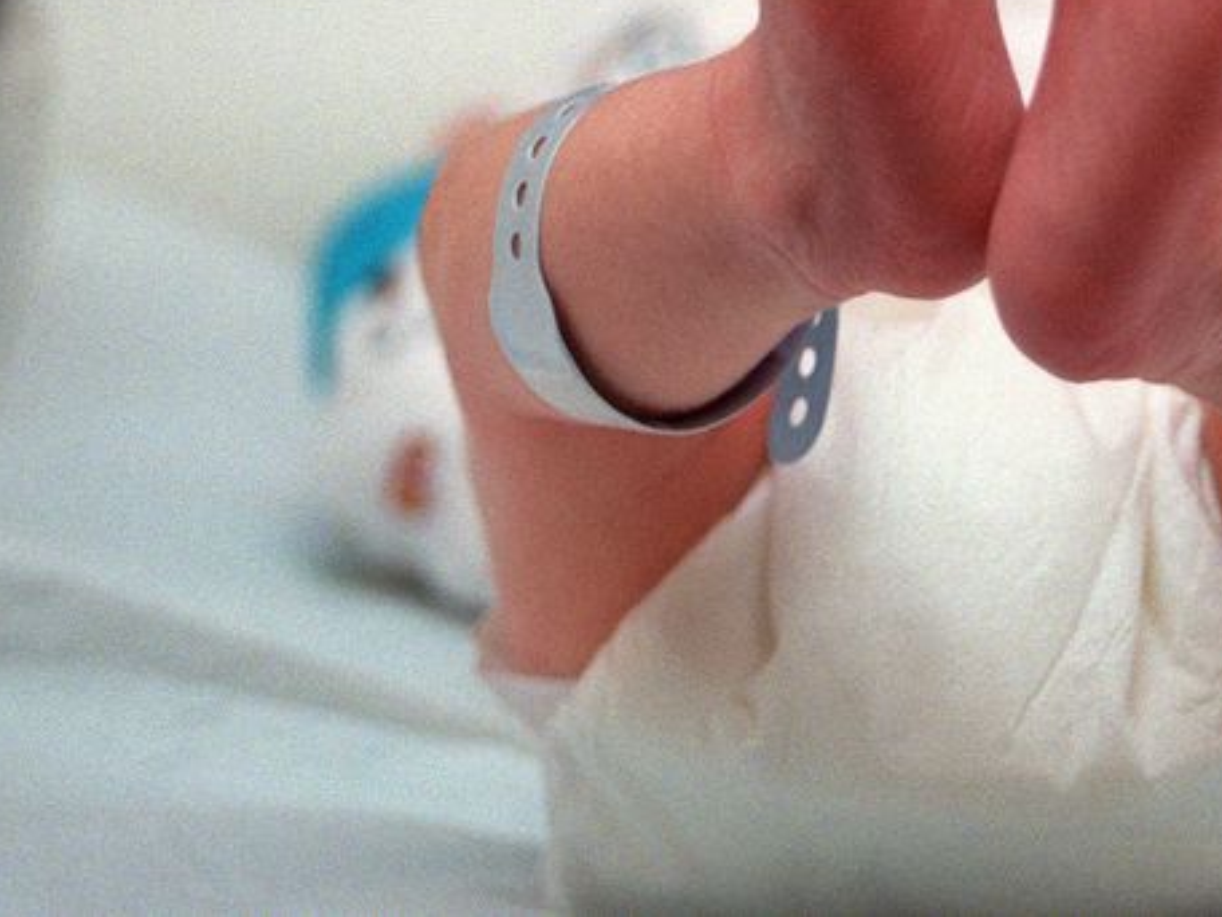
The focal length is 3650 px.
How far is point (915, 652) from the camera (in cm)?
41.5
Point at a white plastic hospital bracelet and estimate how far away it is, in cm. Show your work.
Location: (561, 365)
Opposite edges: (497, 226), (810, 446)
Size in pixels = sqrt((810 - 497)^2 + (446 - 226)^2) = 383 px
Real size ≈ 4.2 cm
Distance = focal length * real size / size in pixels = 3650 * 4.2 / 383 = 40.0 cm
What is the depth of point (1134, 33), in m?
0.359
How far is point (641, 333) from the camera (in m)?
0.389
